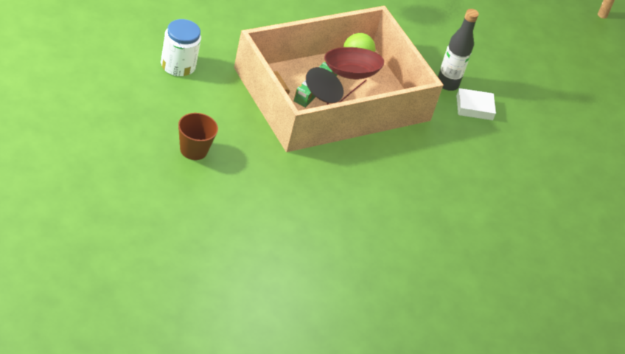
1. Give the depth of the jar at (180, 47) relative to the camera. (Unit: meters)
3.36 m
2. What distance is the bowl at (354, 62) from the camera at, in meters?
3.47 m
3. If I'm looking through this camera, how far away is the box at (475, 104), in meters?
3.54 m
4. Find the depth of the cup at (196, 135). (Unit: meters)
3.28 m
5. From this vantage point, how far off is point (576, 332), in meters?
3.11 m
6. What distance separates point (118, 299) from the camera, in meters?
2.93 m
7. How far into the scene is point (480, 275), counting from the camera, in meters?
3.18 m
